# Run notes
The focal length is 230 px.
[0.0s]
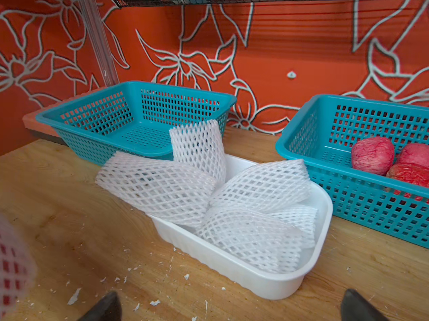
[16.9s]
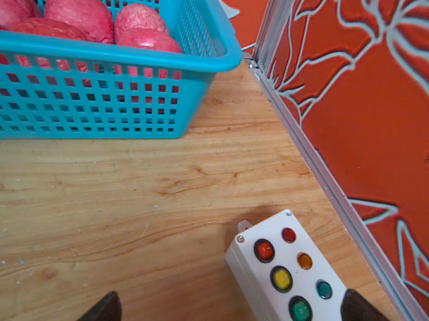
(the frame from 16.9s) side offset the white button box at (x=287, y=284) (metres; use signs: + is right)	0.037
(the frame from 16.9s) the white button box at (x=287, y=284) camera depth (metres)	0.156
